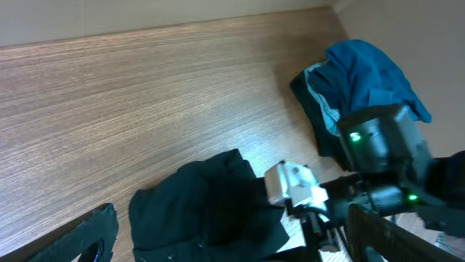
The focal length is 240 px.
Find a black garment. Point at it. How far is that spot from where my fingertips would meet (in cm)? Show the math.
Where the fingertips would meet: pixel (230, 215), depth ≈ 9.5 cm
Black garment: pixel (330, 146), depth ≈ 55.6 cm
Ahead = object depth - fingertip depth = 55.6 - 9.5 = 46.1 cm
Right of the fingertips ≈ 23.1 cm
Down from the fingertips ≈ 0.2 cm
Distance = √(ahead² + right² + down²) = √(46.1² + 23.1² + 0.2²) = 51.6 cm
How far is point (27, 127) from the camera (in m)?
0.305
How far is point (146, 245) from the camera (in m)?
0.317
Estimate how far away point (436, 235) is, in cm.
69.2
